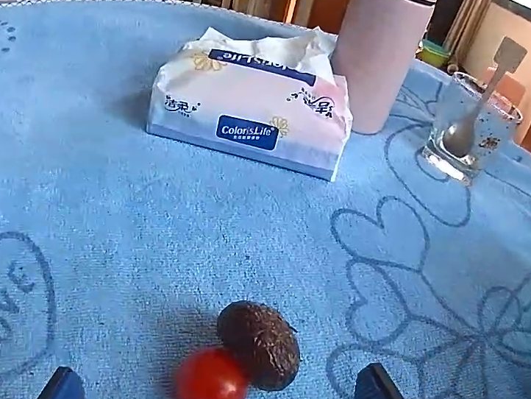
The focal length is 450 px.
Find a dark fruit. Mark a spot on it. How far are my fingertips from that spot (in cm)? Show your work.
Where the fingertips would meet: pixel (217, 370), depth ≈ 13.1 cm
Dark fruit: pixel (250, 330), depth ≈ 16.1 cm
Forward = object depth - fingertip depth = 16.1 - 13.1 = 3.0 cm
Right of the fingertips ≈ 1.2 cm
Down from the fingertips ≈ -0.7 cm
Straight-line distance = sqrt(forward^2 + right^2 + down^2) = sqrt(3.0^2 + 1.2^2 + (-0.7)^2) = 3.3 cm
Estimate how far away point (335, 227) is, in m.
0.253
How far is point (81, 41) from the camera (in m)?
0.350
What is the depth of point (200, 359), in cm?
16.3
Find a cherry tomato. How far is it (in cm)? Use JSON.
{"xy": [209, 379], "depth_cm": 15.8}
